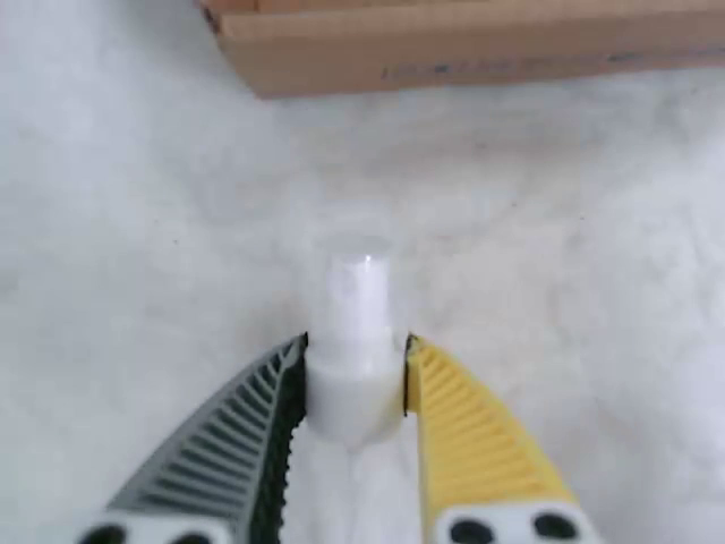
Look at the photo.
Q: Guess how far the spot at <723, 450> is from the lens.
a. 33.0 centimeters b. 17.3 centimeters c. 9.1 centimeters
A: b
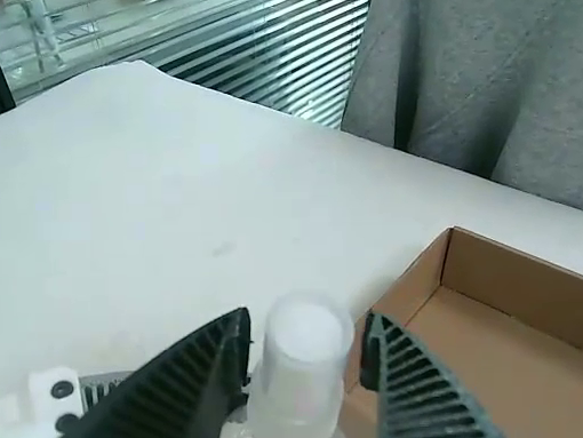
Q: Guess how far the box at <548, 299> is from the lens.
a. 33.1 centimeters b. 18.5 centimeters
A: a
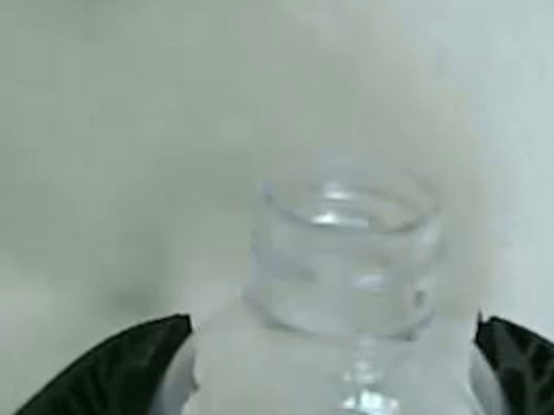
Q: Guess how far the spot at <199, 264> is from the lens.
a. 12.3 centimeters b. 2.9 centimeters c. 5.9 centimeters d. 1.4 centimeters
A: a
